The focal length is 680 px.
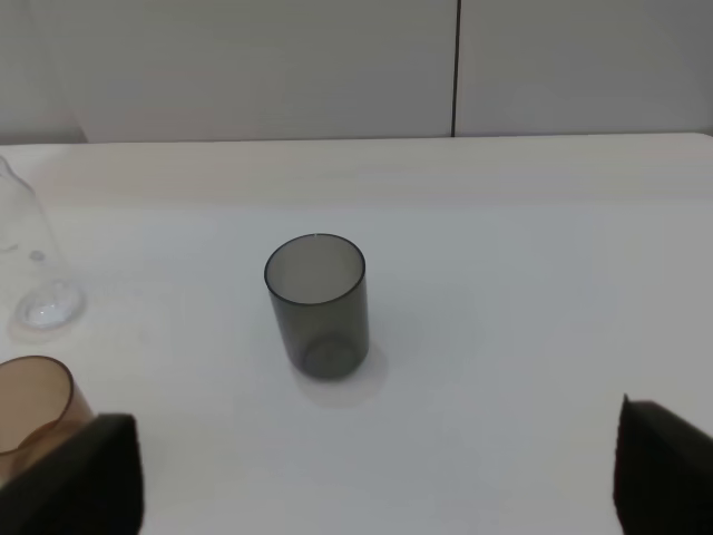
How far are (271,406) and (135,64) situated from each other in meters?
0.440

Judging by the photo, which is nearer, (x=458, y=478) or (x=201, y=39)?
(x=458, y=478)

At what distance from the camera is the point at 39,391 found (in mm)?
427

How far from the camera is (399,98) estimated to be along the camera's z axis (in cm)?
74.4

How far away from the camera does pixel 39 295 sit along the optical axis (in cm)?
58.5

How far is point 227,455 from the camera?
469 mm

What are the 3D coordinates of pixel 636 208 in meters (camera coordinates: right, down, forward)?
(0.259, -0.056, 0.639)

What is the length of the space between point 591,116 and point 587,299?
10.77 inches

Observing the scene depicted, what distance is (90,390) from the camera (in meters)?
0.517

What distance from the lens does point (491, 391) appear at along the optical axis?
0.495m

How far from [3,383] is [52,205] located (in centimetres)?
32.8

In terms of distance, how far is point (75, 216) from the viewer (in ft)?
2.241

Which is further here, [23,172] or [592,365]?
[23,172]

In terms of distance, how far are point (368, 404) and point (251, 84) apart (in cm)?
41.1

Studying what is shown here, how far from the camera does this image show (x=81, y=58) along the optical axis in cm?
73.8

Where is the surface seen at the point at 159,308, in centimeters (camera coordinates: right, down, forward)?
(-16.9, 3.3, 57.8)

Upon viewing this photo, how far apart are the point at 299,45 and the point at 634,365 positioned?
45.2 cm

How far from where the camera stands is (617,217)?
630 millimetres

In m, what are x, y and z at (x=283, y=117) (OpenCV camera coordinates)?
(-0.086, -0.172, 0.773)

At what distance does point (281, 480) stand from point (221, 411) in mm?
75

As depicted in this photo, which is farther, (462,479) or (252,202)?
(252,202)
